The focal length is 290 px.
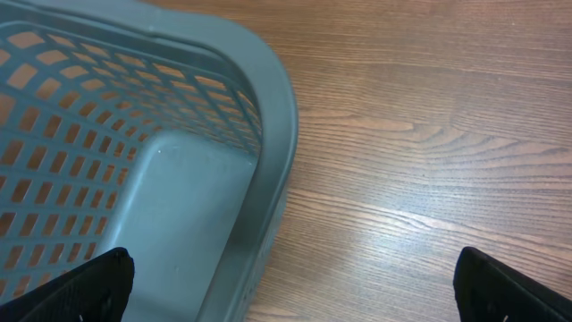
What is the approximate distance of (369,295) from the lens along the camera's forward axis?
1.223ft

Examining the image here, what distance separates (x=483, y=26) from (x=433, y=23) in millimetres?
68

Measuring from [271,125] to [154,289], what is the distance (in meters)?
0.380

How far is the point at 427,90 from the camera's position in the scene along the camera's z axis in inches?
16.16

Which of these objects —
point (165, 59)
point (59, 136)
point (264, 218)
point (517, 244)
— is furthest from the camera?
point (517, 244)

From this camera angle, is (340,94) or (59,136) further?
(340,94)

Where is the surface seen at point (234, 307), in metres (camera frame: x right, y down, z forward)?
(-0.024, 0.066, 0.131)

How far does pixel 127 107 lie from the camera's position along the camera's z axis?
14.46 inches

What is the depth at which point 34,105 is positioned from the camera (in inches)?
11.28

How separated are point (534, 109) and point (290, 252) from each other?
1.239ft

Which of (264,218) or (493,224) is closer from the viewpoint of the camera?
(264,218)

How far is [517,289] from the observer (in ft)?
0.223

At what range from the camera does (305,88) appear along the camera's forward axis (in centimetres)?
44.3

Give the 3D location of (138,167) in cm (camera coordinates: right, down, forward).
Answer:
(-22.5, 0.9, 43.8)

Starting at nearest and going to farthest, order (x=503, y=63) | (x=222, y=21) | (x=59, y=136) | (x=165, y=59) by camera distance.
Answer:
1. (x=222, y=21)
2. (x=165, y=59)
3. (x=59, y=136)
4. (x=503, y=63)

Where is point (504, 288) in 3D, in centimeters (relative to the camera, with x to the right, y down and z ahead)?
(5.5, 3.2, 7.2)

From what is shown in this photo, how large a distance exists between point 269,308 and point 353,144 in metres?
0.253

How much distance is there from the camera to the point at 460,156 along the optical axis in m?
0.385

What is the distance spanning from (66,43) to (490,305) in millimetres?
328

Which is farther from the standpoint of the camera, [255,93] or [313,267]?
[313,267]

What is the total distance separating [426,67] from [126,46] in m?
0.384

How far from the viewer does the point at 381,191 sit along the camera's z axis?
0.395 meters

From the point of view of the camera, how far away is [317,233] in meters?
0.399
